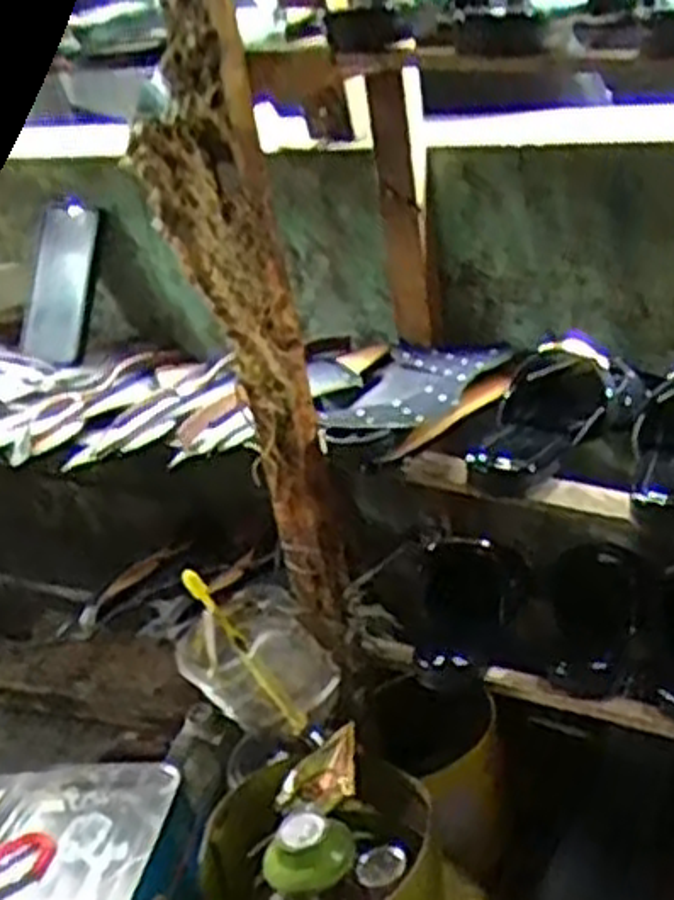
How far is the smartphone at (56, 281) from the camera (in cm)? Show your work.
Edges: (76, 201), (48, 362)
Physical span parallel to the image plane ≈ 17.2 cm
Span in pixels = √((76 - 48)² + (362 - 201)²) = 163 px
Focal length ≈ 1040 px
Depth = focal length · physical span / span in pixels = 1040 · 17.2 / 163 = 109.7 cm
